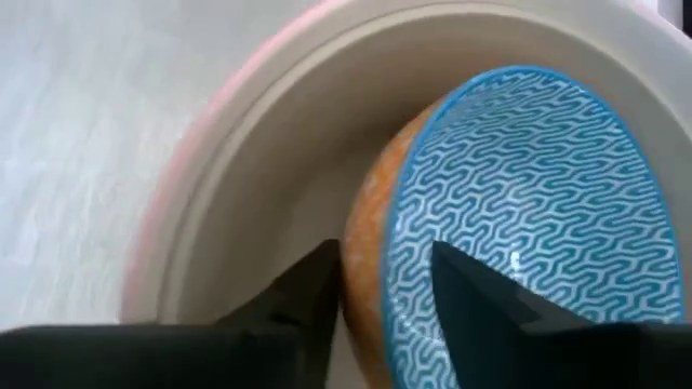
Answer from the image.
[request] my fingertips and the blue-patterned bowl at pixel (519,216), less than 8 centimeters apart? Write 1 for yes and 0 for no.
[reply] 1
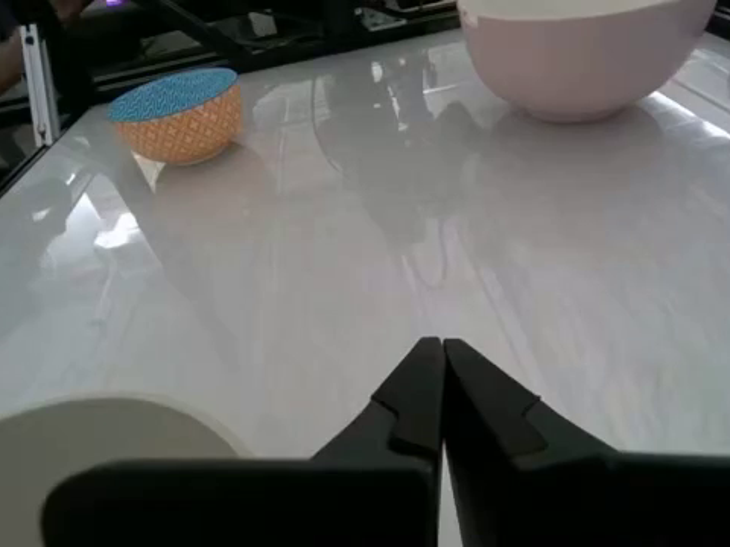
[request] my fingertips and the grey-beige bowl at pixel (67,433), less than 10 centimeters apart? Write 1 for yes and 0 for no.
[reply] 0
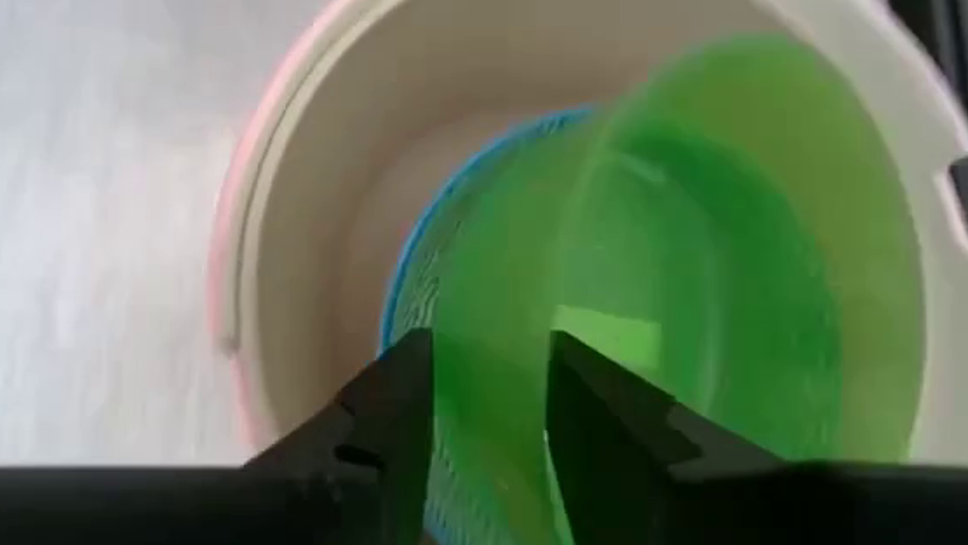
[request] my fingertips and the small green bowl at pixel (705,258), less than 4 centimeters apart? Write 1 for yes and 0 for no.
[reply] 0
